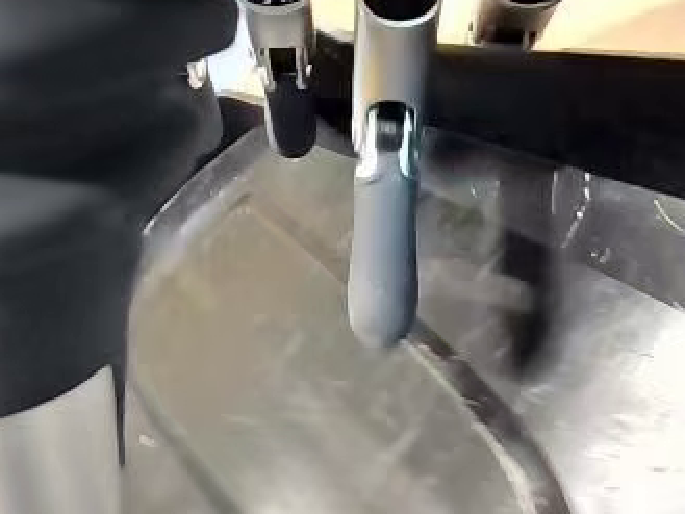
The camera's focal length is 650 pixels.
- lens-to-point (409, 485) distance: 160 millimeters.
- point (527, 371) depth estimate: 144 millimeters.
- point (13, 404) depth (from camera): 65 millimeters.
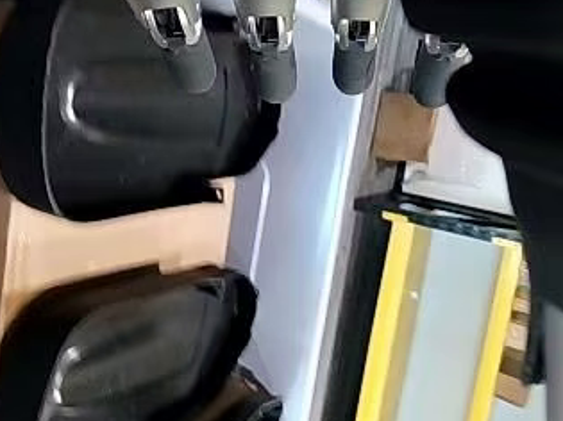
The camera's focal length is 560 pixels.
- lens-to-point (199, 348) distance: 468 millimeters.
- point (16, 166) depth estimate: 291 millimeters.
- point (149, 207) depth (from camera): 383 millimeters.
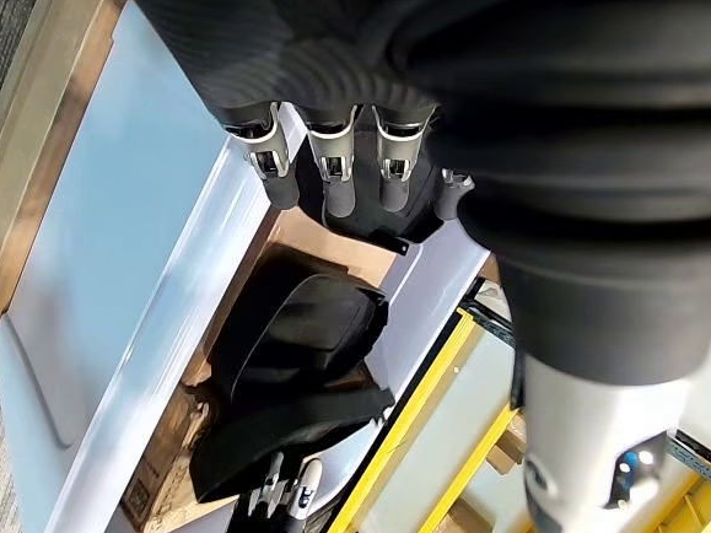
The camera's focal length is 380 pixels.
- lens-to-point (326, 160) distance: 147 millimeters.
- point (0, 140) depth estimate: 488 millimeters.
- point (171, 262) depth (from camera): 200 millimeters.
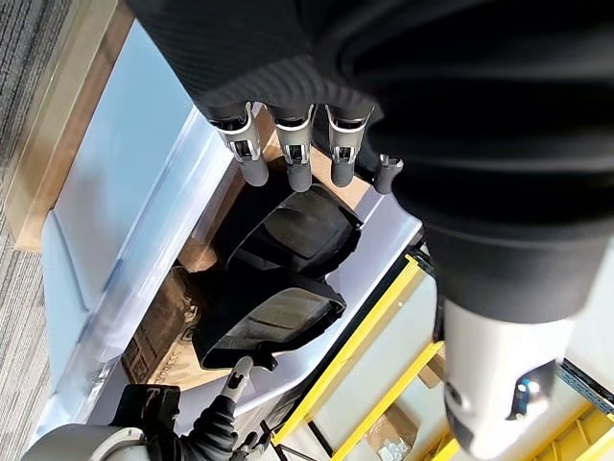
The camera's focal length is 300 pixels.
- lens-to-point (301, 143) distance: 150 millimeters.
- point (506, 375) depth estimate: 66 millimeters.
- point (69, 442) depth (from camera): 165 millimeters.
